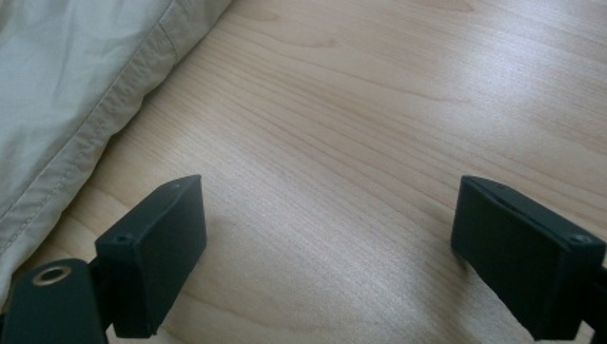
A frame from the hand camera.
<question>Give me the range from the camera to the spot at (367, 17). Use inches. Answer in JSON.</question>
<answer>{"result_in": 6.2}</answer>
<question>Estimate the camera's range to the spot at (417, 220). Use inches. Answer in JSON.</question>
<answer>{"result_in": 4.1}</answer>
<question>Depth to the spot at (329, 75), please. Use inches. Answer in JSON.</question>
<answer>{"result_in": 5.4}</answer>
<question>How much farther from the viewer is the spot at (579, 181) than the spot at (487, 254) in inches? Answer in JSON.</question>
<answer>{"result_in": 1.5}</answer>
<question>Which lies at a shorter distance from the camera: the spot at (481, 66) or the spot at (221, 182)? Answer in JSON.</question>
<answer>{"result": "spot at (221, 182)"}</answer>
